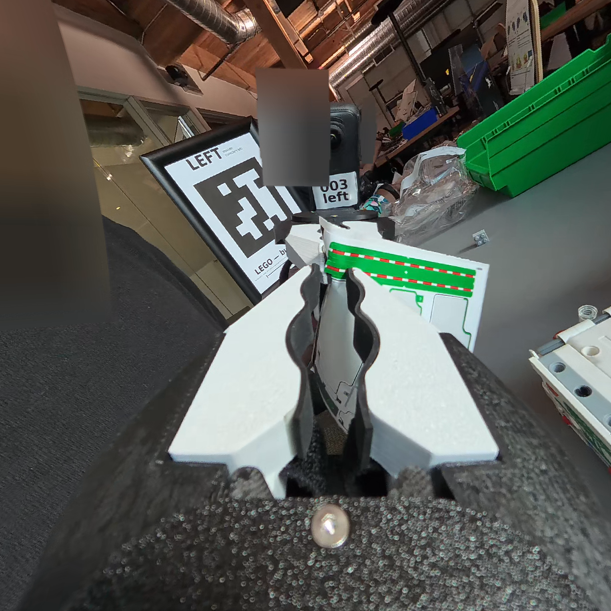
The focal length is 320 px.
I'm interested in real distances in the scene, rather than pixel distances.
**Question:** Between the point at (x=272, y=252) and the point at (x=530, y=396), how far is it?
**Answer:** ~51.0 cm

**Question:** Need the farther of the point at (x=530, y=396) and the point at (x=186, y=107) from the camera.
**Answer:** the point at (x=186, y=107)

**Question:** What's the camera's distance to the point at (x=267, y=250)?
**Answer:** ~63.2 cm

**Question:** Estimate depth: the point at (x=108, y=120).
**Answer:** ~319.4 cm

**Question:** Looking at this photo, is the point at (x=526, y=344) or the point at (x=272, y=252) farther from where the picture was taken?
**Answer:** the point at (x=272, y=252)

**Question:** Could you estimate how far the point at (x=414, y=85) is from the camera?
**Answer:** ~285.1 cm

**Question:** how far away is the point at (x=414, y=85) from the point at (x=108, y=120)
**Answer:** ~285.4 cm

